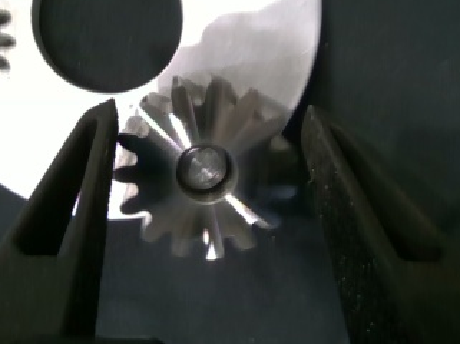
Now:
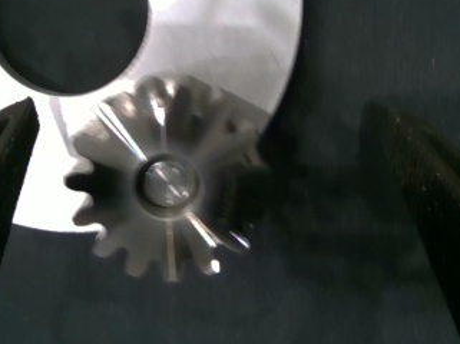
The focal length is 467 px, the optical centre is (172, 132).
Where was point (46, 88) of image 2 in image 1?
[89, 87]
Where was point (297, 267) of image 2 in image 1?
[317, 258]
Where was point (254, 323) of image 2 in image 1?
[276, 312]
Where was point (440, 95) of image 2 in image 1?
[451, 96]
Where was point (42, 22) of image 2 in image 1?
[85, 28]
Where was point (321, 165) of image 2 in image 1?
hidden
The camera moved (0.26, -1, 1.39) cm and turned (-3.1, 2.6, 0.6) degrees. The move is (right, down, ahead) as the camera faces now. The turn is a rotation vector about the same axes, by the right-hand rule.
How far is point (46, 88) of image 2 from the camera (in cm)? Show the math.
In image 1: (89, 87)
Lens distortion: small
Without the rotation = (89, 87) rotated by (3.1, -2.6, -0.6) degrees = (66, 62)
Disparity in y = 62 - 88 = -26 px
Pixels from centre = 62 - 132 = -70 px
Depth = (focal length * move down - pixels from centre * move ahead) / disparity = (467 * (-1) - (-70) * 1.39) / (-26) = (-467 - (-97.3)) / (-26) = -369.7 / (-26) = 14.2 cm
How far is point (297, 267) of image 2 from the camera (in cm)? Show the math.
In image 1: (317, 258)
Lens distortion: small
Without the rotation = (317, 258) rotated by (3.1, -2.6, -0.6) degrees = (294, 228)
Disparity in y = 228 - 267 = -39 px
Pixels from centre = 228 - 132 = 96 px
Depth = (focal length * move down - pixels from centre * move ahead) / disparity = (467 * (-1) - 96 * 1.39) / (-39) = (-467 - 133.44) / (-39) = -600.44 / (-39) = 15.4 cm
